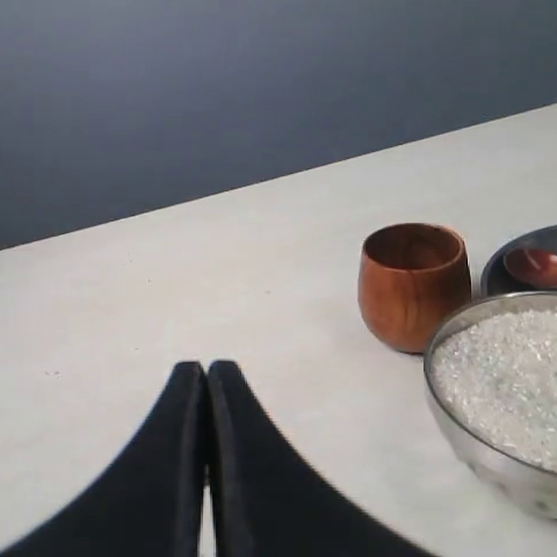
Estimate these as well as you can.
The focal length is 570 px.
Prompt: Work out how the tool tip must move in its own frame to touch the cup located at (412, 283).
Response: Move the gripper 13.6 centimetres right, 7.7 centimetres down and 24.0 centimetres forward.

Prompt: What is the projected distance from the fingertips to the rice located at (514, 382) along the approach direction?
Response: Around 16.4 centimetres to go.

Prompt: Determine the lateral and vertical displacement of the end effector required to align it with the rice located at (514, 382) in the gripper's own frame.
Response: You'd move 16.7 centimetres right and 10.1 centimetres down.

